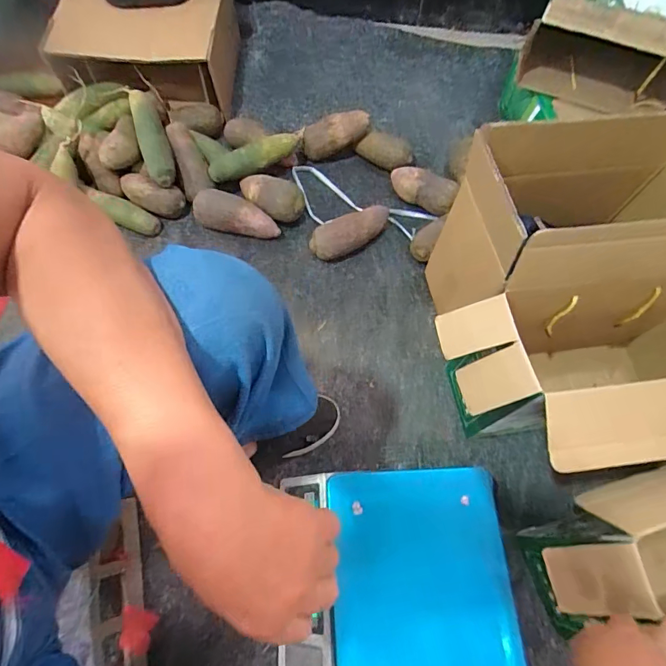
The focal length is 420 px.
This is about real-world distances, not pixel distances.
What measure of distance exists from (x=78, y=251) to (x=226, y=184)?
2.265 ft

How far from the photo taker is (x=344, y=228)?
0.811 meters

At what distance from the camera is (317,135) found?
912mm

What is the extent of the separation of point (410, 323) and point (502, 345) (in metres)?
0.296

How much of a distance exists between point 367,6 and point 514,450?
1122 mm

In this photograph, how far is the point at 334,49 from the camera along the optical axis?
1.055 m

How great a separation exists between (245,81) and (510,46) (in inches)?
26.41

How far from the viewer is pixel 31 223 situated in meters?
0.242

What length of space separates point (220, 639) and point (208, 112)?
3.263ft

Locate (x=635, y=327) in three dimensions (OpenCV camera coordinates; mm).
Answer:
(501, -9, 697)

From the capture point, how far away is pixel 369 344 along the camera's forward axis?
770 mm

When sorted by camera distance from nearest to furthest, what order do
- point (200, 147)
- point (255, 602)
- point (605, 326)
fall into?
1. point (255, 602)
2. point (605, 326)
3. point (200, 147)

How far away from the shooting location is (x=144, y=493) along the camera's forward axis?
0.207 m

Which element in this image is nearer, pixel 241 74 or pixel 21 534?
pixel 21 534

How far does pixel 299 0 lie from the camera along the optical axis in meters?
1.094

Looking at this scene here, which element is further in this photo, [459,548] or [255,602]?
[459,548]

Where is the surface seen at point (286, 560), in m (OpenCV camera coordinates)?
(-0.025, 0.124, 0.229)

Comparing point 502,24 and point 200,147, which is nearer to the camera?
point 200,147

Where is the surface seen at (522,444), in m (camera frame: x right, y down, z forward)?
(0.319, 0.188, 0.706)

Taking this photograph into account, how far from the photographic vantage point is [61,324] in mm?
248

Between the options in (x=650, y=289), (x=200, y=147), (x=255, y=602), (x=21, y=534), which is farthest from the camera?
(x=200, y=147)

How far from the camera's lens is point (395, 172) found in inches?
35.80

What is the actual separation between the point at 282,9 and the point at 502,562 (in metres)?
1.254
